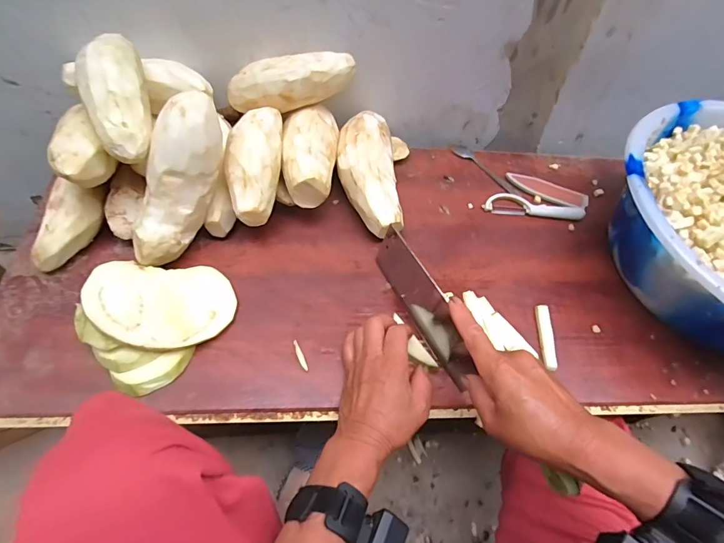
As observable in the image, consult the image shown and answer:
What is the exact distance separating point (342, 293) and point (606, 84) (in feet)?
1.665

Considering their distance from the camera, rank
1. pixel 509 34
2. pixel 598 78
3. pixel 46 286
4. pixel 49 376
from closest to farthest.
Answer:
1. pixel 49 376
2. pixel 46 286
3. pixel 509 34
4. pixel 598 78

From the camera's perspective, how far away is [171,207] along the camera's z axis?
0.433 meters

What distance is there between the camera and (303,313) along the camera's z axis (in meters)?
0.466

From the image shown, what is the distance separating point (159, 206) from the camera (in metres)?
0.428

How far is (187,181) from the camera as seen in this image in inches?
16.76

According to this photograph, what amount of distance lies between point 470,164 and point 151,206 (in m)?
0.437

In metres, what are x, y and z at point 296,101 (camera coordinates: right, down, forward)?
(-0.081, -0.211, 0.508)

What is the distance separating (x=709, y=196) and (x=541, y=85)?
26.4cm

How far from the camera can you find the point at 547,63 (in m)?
0.574

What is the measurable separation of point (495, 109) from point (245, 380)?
52.7 centimetres

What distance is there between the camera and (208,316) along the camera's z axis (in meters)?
0.437

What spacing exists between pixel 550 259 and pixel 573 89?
27.3cm

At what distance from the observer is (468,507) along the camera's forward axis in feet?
2.034

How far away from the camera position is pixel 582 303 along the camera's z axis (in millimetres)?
510

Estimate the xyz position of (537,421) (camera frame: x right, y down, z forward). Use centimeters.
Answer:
(13.0, 11.2, 30.4)

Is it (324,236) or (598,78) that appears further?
(598,78)

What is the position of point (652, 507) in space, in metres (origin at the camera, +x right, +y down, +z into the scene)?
(0.188, 0.152, 0.264)

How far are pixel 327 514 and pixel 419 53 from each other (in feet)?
1.765

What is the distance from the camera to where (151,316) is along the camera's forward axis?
405mm

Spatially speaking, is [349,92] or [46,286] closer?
[46,286]

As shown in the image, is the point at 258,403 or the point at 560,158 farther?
the point at 560,158

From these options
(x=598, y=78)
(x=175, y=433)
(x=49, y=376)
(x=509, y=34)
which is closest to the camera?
(x=175, y=433)
